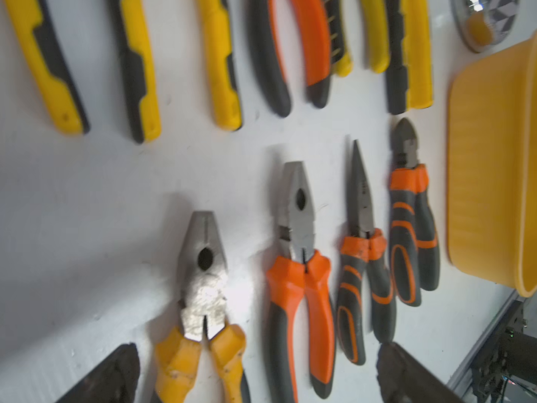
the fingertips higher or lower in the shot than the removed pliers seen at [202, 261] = lower
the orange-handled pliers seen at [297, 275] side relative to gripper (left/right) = right
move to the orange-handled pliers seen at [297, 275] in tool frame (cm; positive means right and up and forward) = +3.3, -2.0, +6.0
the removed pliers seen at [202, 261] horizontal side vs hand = left
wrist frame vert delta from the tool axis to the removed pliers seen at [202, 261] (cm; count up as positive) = +0.3
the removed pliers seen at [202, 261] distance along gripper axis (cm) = 4.4
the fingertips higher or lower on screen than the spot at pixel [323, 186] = lower
